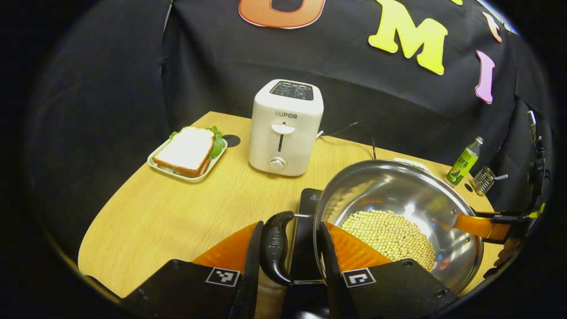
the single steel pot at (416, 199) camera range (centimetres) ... 22
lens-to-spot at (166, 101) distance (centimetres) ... 48
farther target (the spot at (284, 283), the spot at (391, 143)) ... spot at (391, 143)
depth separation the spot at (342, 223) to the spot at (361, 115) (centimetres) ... 36
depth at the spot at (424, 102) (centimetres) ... 49
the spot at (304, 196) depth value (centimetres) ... 25
